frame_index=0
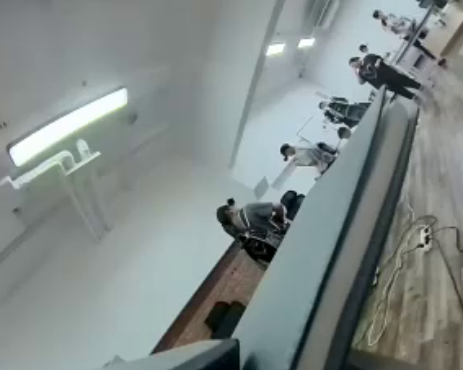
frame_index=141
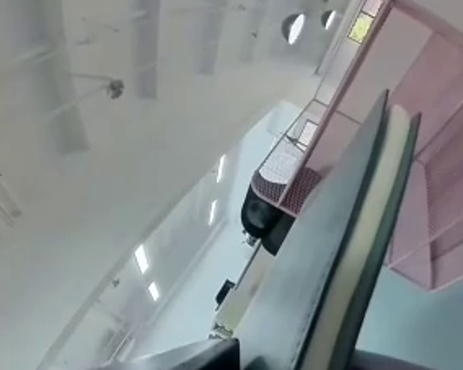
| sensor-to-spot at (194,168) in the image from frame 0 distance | 3.91 metres |
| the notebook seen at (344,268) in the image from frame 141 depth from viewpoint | 0.07 metres |
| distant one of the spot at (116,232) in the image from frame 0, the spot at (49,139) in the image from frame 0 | the spot at (116,232) in the image from frame 0 |
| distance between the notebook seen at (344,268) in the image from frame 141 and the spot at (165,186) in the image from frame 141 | 3.17 metres |
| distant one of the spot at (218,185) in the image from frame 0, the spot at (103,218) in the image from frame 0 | the spot at (218,185) in the image from frame 0 |
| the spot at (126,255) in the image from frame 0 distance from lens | 2.79 metres |
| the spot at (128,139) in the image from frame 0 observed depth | 3.15 metres |
